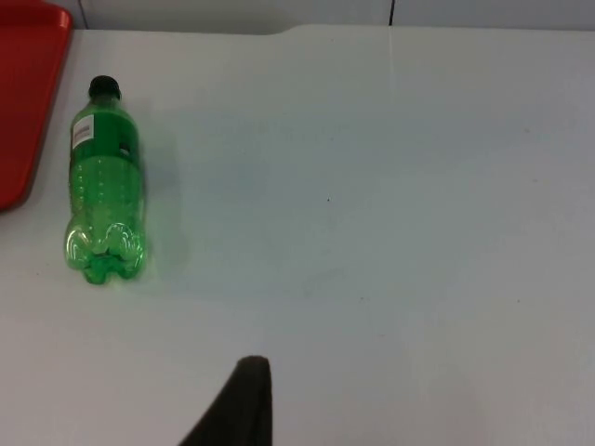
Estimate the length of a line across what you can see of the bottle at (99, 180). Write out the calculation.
Real size ~ 5.9 cm
Edge pixels: (70, 180), (142, 180)
Size in pixels = 142 - 70 = 72 px
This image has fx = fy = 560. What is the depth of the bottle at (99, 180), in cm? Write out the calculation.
Depth = focal length * real size / size in pixels = 560 * 5.9 / 72 = 45.9 cm
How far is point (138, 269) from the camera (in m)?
0.47
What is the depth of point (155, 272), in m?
0.48
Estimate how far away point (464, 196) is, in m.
0.54
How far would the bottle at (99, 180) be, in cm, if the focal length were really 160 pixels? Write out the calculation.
Depth = focal length * real size / size in pixels = 160 * 5.9 / 72 = 13.1 cm
